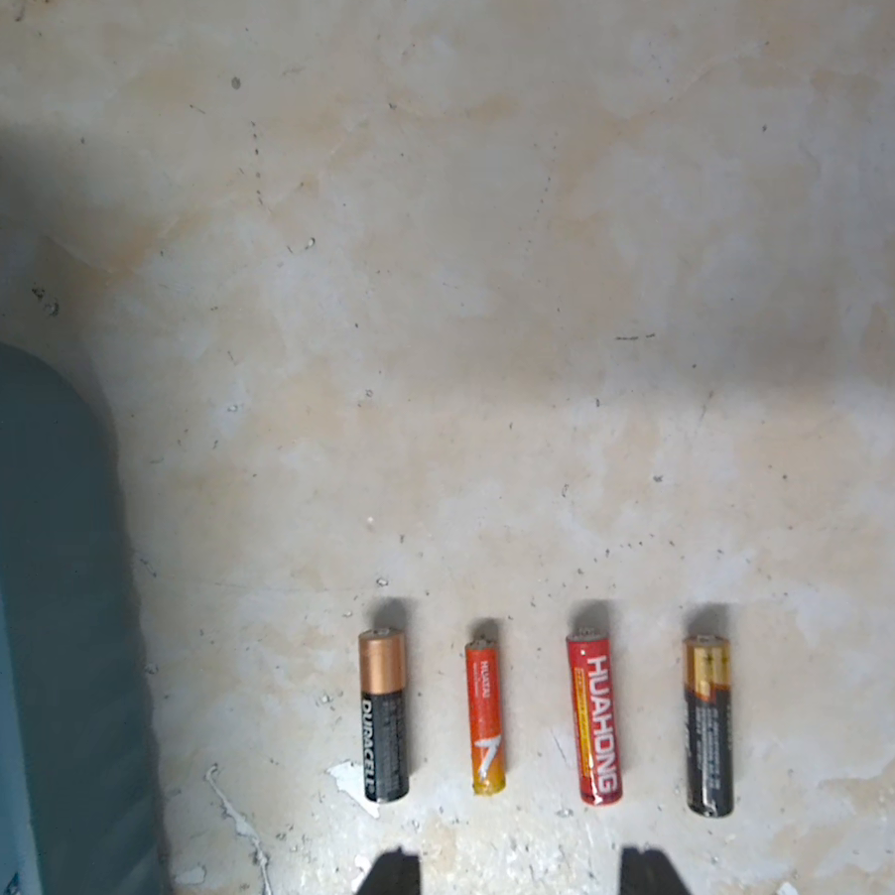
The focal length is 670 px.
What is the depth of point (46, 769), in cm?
16.3
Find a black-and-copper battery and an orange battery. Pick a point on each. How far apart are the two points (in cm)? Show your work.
Black-and-copper battery: at (704, 653), depth ≈ 19.7 cm
Orange battery: at (480, 657), depth ≈ 20.4 cm
Offset across the image ≈ 6.6 cm
Depth offset = 20.4 - 19.7 = 0.7 cm
Distance = sqrt(offset across the image^2 + depth offset^2) = sqrt(6.6^2 + 0.7^2) = 6.6 cm
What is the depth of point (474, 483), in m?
0.210
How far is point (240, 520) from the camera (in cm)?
21.4
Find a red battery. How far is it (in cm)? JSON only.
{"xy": [599, 773], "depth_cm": 19.9}
